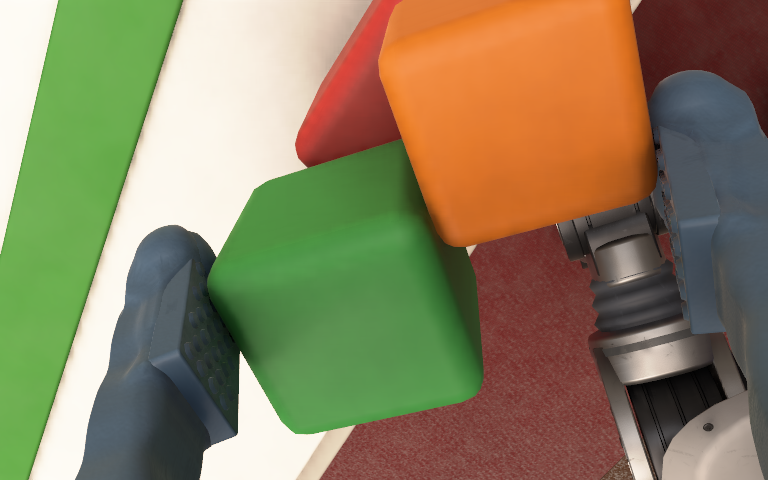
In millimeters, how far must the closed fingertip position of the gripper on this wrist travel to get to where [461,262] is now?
16

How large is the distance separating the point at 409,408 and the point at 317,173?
0.176ft

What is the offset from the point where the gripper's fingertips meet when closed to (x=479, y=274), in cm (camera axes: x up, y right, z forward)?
(-6.4, 15.7, 103.1)

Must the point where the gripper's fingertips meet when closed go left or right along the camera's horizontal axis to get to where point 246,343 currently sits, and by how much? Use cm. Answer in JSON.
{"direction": "left", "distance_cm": 3.4}

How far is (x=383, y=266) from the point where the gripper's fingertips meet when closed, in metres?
0.021

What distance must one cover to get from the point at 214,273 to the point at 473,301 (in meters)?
0.056

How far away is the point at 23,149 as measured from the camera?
0.217 metres

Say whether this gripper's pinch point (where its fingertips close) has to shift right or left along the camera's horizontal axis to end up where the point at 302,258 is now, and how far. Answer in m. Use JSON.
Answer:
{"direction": "left", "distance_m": 0.023}

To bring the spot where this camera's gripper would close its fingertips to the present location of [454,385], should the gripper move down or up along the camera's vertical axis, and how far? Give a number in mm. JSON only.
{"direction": "down", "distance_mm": 33}

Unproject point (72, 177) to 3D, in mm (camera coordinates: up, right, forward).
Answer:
(20, -100, 217)

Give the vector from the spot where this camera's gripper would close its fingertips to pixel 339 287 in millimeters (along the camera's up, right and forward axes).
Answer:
(-13, -16, -14)

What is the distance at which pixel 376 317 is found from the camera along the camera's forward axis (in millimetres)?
124

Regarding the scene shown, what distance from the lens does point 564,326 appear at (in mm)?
1211

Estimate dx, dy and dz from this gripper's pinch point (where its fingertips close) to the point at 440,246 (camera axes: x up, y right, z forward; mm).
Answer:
(-6, 2, -12)

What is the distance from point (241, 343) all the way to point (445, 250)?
0.043 meters

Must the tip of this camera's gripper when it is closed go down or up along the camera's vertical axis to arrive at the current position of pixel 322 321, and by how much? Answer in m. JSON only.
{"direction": "down", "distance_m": 0.020}

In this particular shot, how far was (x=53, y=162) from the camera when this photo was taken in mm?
215

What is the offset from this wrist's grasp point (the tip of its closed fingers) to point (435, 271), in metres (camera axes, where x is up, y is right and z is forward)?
(-0.010, 0.001, -0.015)

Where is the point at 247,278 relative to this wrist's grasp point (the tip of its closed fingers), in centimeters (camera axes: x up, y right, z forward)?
(-1.2, -3.3, -1.3)

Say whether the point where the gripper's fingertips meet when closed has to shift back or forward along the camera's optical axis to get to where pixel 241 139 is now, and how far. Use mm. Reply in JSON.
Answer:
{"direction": "forward", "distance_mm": 75}
